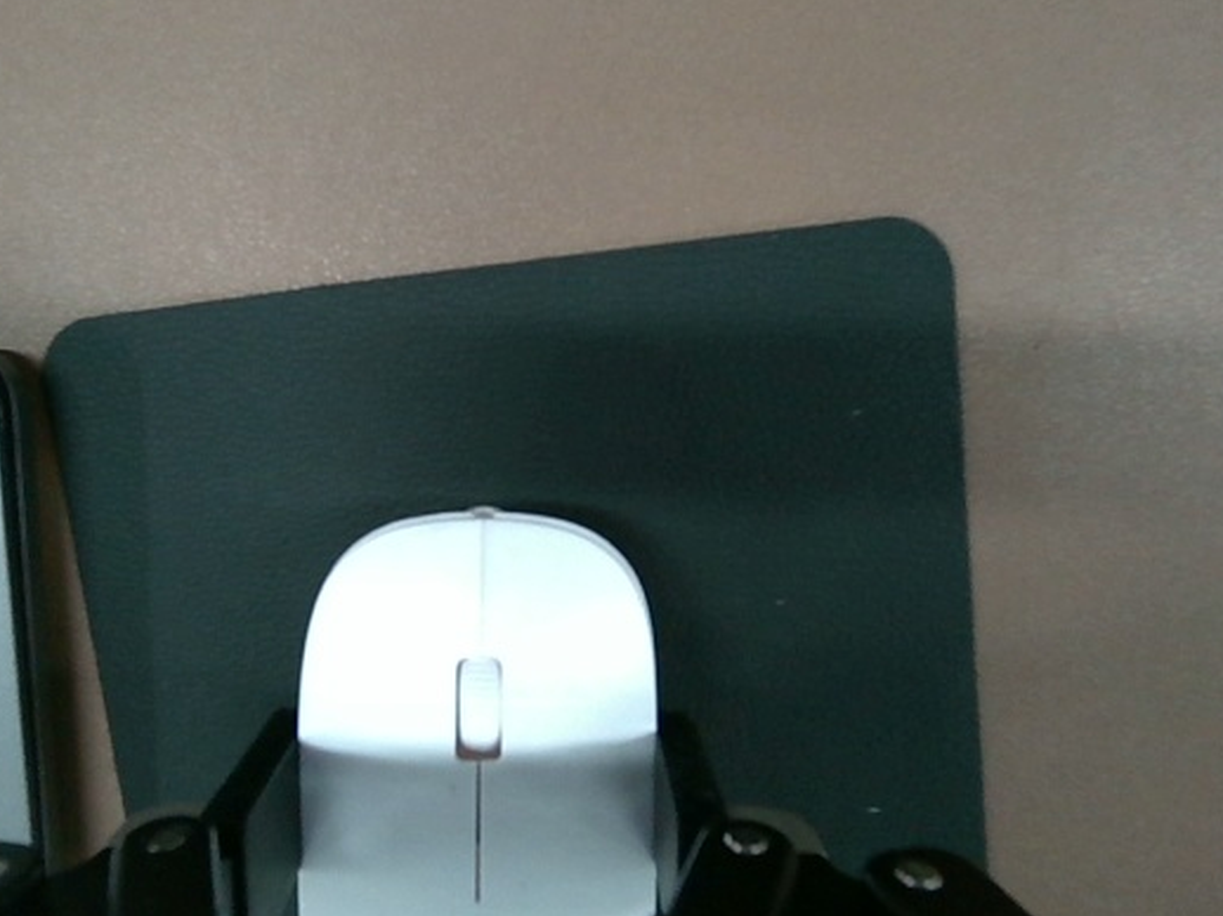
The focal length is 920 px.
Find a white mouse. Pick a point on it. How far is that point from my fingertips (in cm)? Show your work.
Where the fingertips would meet: pixel (481, 790), depth ≈ 16.4 cm
White mouse: pixel (475, 669), depth ≈ 14.4 cm
Ahead = object depth − fingertip depth = 14.4 − 16.4 = -2.0 cm
Right of the fingertips ≈ 0.0 cm
Down from the fingertips ≈ -2.7 cm
Total distance = √(ahead² + right² + down²) = √((-2.0)² + 0.0² + (-2.7)²) = 3.4 cm
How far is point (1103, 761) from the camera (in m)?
0.17
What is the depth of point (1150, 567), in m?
0.16
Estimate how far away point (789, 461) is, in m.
0.16
